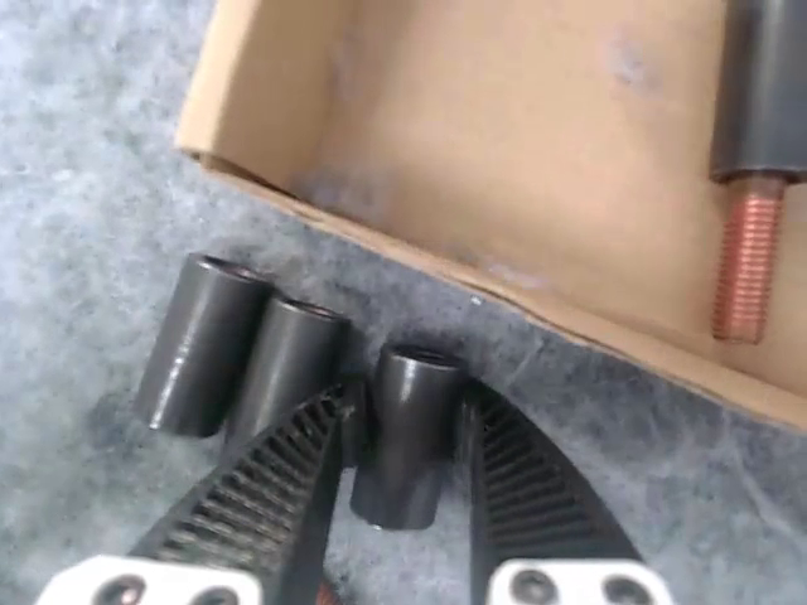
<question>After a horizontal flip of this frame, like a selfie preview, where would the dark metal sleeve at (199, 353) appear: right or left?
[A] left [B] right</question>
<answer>B</answer>
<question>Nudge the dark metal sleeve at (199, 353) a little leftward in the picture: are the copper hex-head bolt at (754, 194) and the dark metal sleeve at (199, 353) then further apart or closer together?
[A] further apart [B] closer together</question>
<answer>A</answer>
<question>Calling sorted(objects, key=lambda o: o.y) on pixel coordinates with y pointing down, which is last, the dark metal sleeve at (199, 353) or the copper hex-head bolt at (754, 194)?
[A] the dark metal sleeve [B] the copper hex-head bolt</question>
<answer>A</answer>
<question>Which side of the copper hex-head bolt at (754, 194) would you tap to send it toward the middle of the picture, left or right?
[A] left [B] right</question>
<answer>B</answer>
